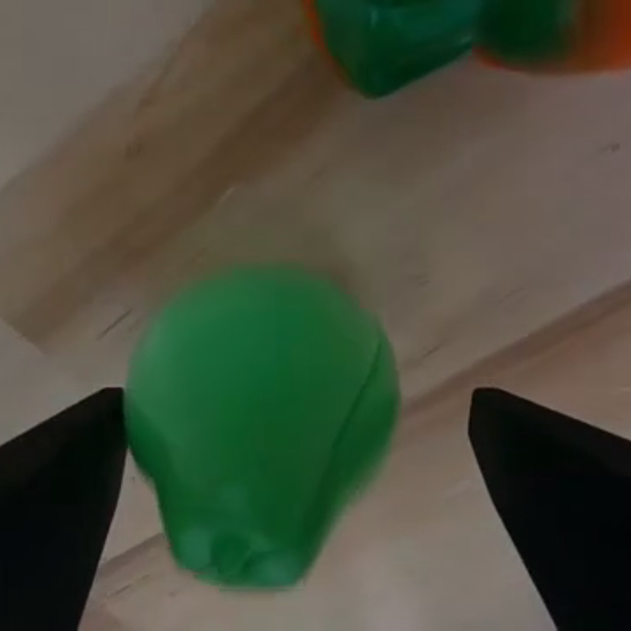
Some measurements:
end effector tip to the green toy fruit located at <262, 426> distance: 0.028 metres
